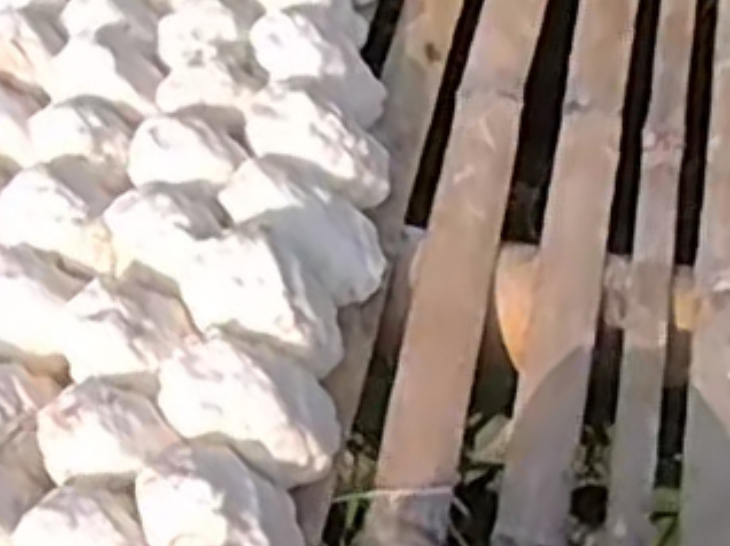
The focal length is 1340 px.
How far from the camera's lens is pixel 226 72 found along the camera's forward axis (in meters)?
0.84

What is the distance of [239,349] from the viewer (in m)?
0.71

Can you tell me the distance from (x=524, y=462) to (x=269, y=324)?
165 mm

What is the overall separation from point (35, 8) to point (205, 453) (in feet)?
1.25

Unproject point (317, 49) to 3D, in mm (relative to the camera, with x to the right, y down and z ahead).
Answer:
(-31, -146, 874)

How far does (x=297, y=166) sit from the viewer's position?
803 millimetres

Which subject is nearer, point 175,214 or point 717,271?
point 175,214

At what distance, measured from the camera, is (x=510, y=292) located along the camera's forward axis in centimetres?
84.3

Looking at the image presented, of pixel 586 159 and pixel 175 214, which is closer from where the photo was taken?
pixel 175 214

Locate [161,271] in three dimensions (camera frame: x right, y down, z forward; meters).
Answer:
(-0.115, -0.001, 0.750)

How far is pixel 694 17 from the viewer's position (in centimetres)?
100.6

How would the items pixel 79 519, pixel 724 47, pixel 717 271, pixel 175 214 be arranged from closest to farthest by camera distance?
pixel 79 519, pixel 175 214, pixel 717 271, pixel 724 47

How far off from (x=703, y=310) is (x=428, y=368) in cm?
17.0

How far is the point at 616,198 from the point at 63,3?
40.0 centimetres

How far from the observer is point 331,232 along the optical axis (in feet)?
2.59

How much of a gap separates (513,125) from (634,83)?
9.8 cm

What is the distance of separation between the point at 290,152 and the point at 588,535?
0.29 metres

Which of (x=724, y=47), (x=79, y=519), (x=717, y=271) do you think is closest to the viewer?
(x=79, y=519)

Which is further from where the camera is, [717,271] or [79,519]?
[717,271]

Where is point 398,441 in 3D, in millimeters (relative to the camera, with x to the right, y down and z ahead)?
(19, 97, 768)

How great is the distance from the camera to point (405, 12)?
101.4 centimetres

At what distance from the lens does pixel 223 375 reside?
0.69 m

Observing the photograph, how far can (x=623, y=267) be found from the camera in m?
0.86
